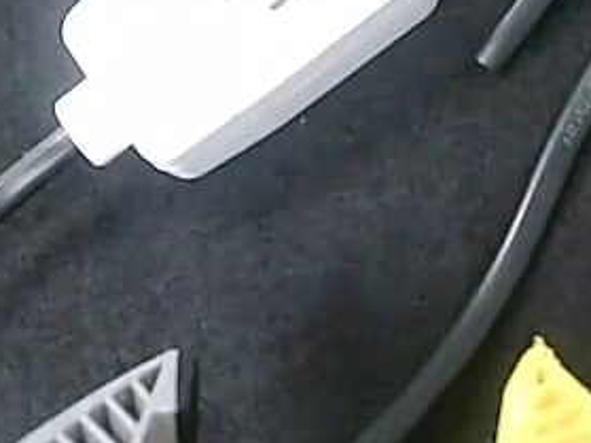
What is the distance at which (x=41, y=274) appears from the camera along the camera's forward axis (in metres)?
0.15

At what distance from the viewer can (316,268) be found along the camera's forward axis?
14.4 cm

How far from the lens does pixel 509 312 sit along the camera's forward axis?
0.453 feet

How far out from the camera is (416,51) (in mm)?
146

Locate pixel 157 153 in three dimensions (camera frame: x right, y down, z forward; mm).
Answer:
(-19, -10, 134)

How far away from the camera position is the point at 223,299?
0.15 metres

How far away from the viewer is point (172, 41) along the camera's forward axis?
133mm

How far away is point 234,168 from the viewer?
149 mm

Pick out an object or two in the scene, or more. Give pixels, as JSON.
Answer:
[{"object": "cable", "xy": [524, 255]}]

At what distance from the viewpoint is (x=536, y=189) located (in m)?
0.14

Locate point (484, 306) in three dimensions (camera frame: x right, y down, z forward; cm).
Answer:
(2.6, 1.2, 13.8)

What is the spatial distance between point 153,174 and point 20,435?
0.05 m

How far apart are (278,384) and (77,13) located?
0.202ft

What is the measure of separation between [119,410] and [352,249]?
49mm

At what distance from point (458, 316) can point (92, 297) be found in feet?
0.18
